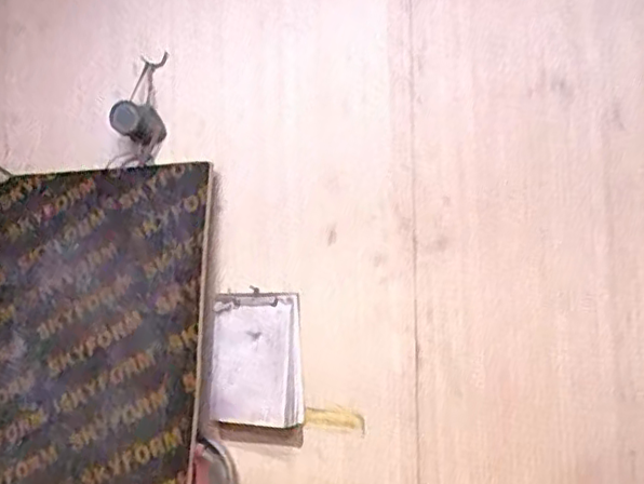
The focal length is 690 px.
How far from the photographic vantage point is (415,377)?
5.087ft

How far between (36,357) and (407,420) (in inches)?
38.73

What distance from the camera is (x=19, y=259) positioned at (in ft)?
6.249

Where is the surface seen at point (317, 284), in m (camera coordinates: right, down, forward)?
(-0.012, 0.107, 1.725)

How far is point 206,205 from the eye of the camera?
1.756 m

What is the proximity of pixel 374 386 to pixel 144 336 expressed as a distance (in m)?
0.570

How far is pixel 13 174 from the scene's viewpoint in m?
1.985

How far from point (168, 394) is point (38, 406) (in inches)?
15.01

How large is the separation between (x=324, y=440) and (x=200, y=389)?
0.322m

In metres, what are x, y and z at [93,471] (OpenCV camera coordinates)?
(-0.562, 0.564, 1.689)

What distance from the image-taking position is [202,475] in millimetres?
1595

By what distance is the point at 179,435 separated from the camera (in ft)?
5.373

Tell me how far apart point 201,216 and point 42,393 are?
2.022ft

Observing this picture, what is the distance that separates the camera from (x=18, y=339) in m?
1.850

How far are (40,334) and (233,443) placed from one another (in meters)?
0.595

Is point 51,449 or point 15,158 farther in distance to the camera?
point 15,158

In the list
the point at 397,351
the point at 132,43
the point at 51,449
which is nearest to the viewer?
the point at 397,351

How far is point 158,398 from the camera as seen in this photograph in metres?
1.660

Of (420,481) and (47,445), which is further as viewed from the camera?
(47,445)

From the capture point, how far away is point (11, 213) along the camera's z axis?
195.2 centimetres

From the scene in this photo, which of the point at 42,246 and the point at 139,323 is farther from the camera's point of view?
the point at 42,246

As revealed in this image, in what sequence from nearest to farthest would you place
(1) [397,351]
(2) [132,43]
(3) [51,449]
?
(1) [397,351], (3) [51,449], (2) [132,43]

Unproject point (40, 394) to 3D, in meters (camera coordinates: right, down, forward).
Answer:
(-0.722, 0.392, 1.763)
